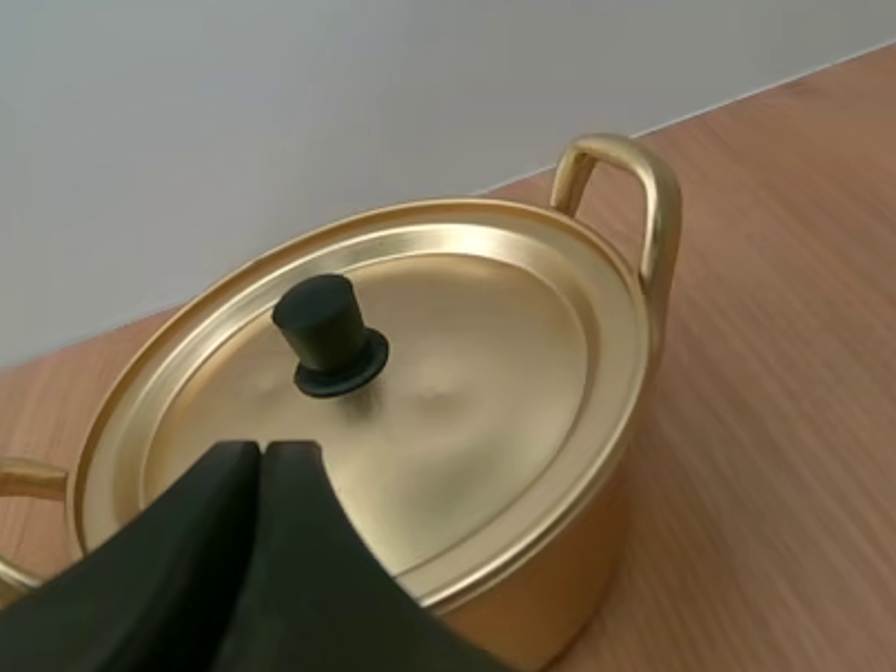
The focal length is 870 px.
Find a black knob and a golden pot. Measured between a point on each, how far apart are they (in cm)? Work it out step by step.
Black knob: pixel (329, 331), depth: about 22.5 cm
Golden pot: pixel (579, 582), depth: about 21.2 cm
Gap across the image: about 8.7 cm
Depth gap = 22.5 - 21.2 = 1.3 cm
Straight-line distance = sqrt(gap across the image^2 + depth gap^2) = sqrt(8.7^2 + 1.3^2) = 8.8 cm
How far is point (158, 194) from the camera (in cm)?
42.7
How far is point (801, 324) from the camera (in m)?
0.290
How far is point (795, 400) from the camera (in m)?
0.266
